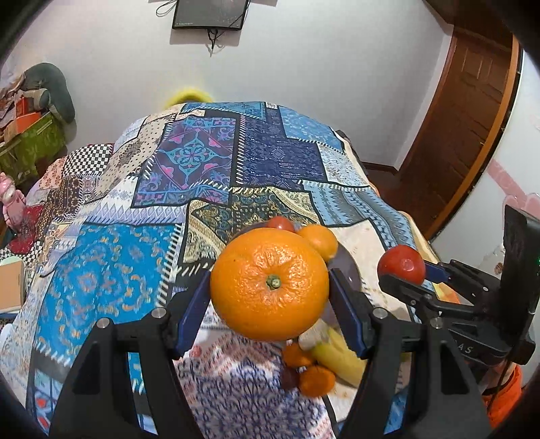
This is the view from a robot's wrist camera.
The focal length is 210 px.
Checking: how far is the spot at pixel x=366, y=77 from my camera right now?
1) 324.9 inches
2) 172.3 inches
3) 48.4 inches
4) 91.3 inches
3) 48.4 inches
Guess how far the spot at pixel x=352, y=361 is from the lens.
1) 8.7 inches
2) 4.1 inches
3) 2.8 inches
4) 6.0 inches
4) 6.0 inches
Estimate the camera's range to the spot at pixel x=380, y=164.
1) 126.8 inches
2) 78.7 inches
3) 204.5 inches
2) 78.7 inches
